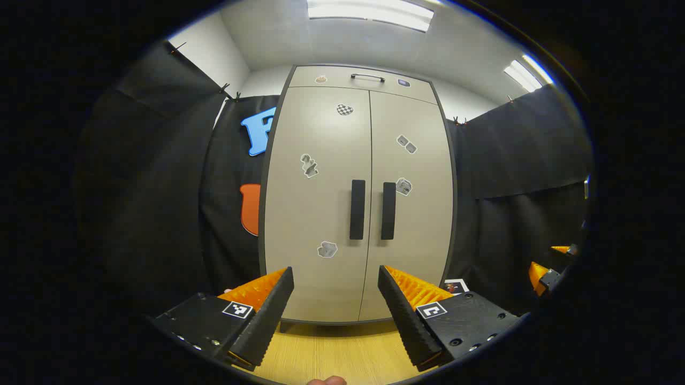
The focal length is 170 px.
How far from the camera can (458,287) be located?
45.7 cm

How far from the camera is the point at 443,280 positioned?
38.3 centimetres

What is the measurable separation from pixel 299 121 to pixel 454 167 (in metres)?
0.446

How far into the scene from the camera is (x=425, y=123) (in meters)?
0.415

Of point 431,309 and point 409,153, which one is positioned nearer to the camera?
point 431,309

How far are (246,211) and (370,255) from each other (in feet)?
2.253

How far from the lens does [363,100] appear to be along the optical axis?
404mm

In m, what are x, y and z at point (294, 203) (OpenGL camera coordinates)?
(-0.103, -0.021, -0.362)

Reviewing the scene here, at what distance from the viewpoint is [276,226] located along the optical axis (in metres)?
0.353

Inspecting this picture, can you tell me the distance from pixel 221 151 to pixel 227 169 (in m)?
0.133

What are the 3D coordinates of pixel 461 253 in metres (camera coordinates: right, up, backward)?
(0.820, -0.452, -0.901)

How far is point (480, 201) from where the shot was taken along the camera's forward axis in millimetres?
863

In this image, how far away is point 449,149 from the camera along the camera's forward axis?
1.360ft

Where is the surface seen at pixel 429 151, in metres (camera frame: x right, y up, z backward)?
(0.241, 0.136, -0.408)

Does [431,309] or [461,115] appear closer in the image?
[431,309]

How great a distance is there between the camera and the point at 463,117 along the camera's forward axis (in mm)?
1280

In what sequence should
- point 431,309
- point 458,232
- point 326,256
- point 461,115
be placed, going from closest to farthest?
point 431,309 → point 326,256 → point 458,232 → point 461,115

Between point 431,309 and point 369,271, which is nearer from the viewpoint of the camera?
point 431,309

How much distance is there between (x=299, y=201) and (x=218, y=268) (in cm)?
82.2

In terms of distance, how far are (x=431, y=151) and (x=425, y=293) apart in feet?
1.410

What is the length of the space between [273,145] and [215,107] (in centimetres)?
77.5

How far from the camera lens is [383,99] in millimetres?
411

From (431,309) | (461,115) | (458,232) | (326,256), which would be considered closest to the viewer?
(431,309)
